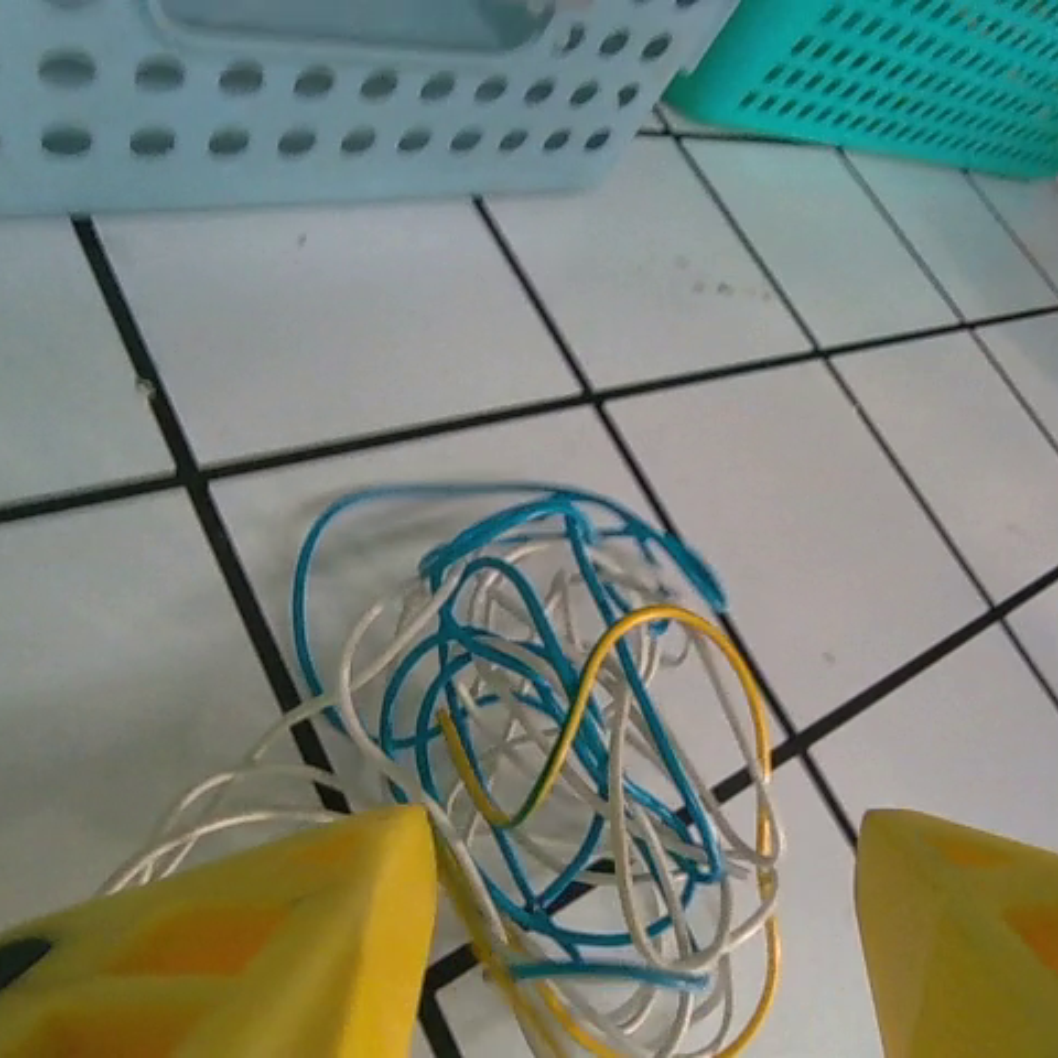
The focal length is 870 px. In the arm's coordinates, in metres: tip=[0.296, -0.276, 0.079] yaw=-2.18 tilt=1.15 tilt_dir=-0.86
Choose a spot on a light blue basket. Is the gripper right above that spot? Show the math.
Light blue basket: pixel (67, 104)
Where the gripper would land: (432, 955)
Error right in the image ≈ -0.096 m
Error up in the image ≈ 0.122 m
Image right, in the arm's axes = (cos(yaw), sin(yaw)) = (cos(-2.18), sin(-2.18)) = (-0.572, -0.820)
Image up, in the arm's axes = (-sin(yaw), cos(yaw)) = (0.820, -0.572)
Move = error right · image right + error up · image up = -0.096 · (-0.572, -0.820) + 0.122 · (0.820, -0.572) = (0.155, 0.009) m
Target = tip + move = (0.296, -0.276) + (0.155, 0.009) = (0.451, -0.267) m
Distance to move = √(0.155² + 0.009²) = 0.155 m
Lined up (within 0.02 m)? 0.155 ≥ 0.02, so no
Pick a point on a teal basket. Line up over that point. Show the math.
Teal basket: pixel (992, 87)
Where the gripper would land: (432, 955)
Error right in the image ≈ 0.168 m
Error up in the image ≈ 0.326 m
Image right, in the arm's axes = (cos(yaw), sin(yaw)) = (cos(-2.18), sin(-2.18)) = (-0.572, -0.820)
Image up, in the arm's axes = (-sin(yaw), cos(yaw)) = (0.820, -0.572)
Move = error right · image right + error up · image up = 0.168 · (-0.572, -0.820) + 0.326 · (0.820, -0.572) = (0.171, -0.324) m
Target = tip + move = (0.296, -0.276) + (0.171, -0.324) = (0.467, -0.600) m
Distance to move = √(0.171² + (-0.324)²) = 0.366 m
Lined up before moving (within 0.02 m)? 0.366 ≥ 0.02, so no
